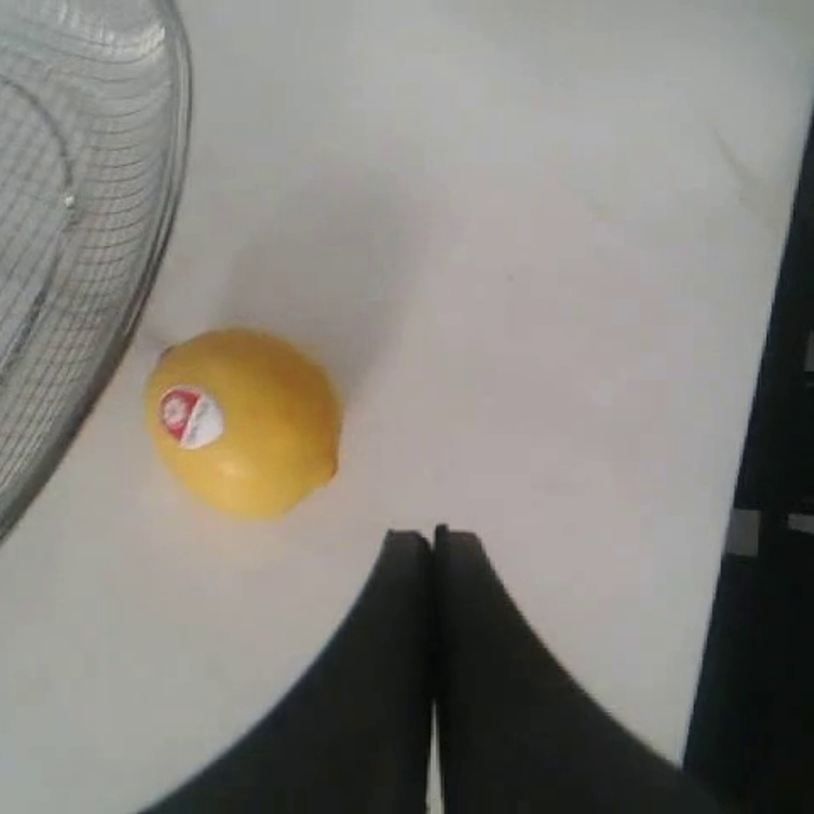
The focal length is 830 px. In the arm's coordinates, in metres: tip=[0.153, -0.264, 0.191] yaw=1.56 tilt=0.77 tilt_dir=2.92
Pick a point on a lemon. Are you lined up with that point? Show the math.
Lemon: at (245, 426)
Spot straight below the gripper: (318, 662)
Gap right in the image ≈ -0.030 m
Gap up in the image ≈ 0.061 m
Image right, in the arm's axes = (cos(yaw), sin(yaw)) = (cos(1.56), sin(1.56)) = (0.011, 1.000)
Image up, in the arm's axes = (-sin(yaw), cos(yaw)) = (-1.000, 0.011)
Move = gap right * image right + gap up * image up = -0.030 * (0.011, 1.000) + 0.061 * (-1.000, 0.011) = (-0.061, -0.029) m
Target = tip + move = (0.153, -0.264) + (-0.061, -0.029) = (0.092, -0.293) m
Distance to move = sqrt((-0.061)^2 + (-0.029)^2) = 0.068 m
Lined up (within 0.02 m)? 0.068 >= 0.02, so no
